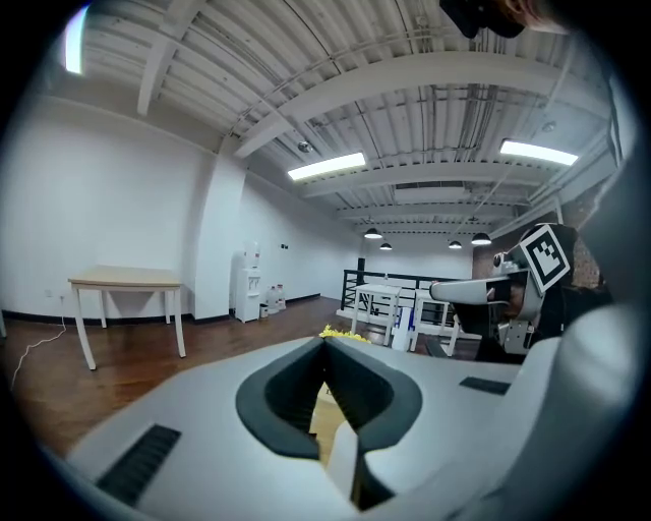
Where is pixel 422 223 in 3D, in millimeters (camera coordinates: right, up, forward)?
(3077, 1191, 4320)

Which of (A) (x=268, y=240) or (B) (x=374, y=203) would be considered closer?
(A) (x=268, y=240)

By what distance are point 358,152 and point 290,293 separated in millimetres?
3114

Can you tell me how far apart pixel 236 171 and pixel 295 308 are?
2.850 m

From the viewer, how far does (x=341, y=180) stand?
10.028 ft

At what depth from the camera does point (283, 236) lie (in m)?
3.253

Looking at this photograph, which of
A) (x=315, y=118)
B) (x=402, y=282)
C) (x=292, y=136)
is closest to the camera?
(x=315, y=118)

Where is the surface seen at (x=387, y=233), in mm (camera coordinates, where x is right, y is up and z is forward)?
(2022, 900, 4798)

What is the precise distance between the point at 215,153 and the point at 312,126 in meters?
1.529

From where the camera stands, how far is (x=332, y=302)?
4083mm

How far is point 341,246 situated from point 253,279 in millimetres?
3499

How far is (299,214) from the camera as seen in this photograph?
11.824 ft

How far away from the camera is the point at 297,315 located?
9.263 ft

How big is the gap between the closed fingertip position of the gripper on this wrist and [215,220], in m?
2.470

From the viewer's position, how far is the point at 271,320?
8.094ft

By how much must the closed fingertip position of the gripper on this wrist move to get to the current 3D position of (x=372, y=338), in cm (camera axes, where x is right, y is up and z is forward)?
(73.7, -117.0, 210.1)

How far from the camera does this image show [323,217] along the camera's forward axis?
4348 mm

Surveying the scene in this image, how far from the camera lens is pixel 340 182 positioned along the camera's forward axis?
3.061 m

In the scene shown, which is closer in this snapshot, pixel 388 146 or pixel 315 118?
pixel 315 118

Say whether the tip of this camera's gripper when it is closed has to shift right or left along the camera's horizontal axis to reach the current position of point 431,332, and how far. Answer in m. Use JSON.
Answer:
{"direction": "right", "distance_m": 1.904}

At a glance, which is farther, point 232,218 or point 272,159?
point 272,159

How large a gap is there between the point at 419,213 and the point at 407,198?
3.091ft

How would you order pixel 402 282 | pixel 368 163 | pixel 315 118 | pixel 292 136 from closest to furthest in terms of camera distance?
pixel 315 118, pixel 292 136, pixel 368 163, pixel 402 282

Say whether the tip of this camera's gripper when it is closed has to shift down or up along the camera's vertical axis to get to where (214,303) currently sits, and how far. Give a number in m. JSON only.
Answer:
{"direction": "down", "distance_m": 0.594}

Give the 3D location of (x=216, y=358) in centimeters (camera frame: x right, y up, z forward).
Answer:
(-111.1, -99.7, 120.8)

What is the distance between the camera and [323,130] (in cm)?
186.8

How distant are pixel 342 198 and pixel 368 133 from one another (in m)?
2.212
